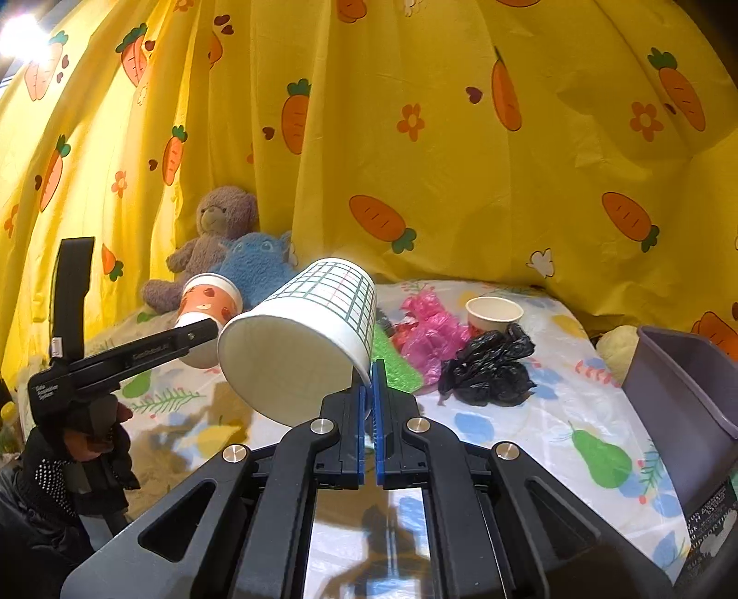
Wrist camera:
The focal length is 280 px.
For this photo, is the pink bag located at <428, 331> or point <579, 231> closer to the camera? the pink bag located at <428, 331>
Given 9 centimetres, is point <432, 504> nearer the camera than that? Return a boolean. true
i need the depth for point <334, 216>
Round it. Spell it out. fifty-six centimetres
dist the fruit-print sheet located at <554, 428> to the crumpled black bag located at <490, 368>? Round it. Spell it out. ten centimetres
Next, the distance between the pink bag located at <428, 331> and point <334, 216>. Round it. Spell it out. thirty-five centimetres
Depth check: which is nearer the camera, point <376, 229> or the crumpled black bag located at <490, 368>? the crumpled black bag located at <490, 368>
